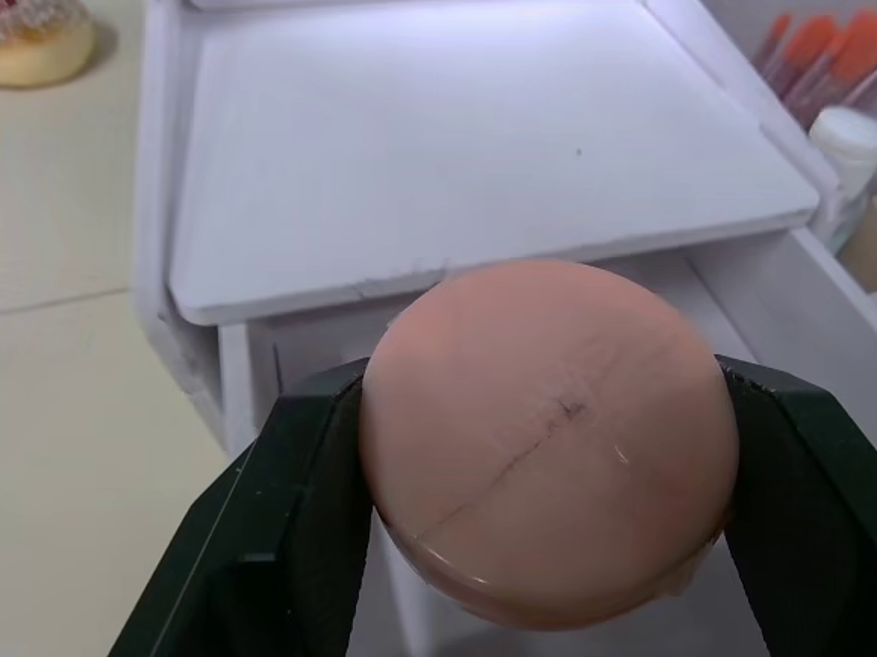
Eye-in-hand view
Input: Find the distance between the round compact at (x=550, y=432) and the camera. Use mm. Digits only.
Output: 85
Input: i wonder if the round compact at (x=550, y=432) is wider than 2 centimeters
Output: yep
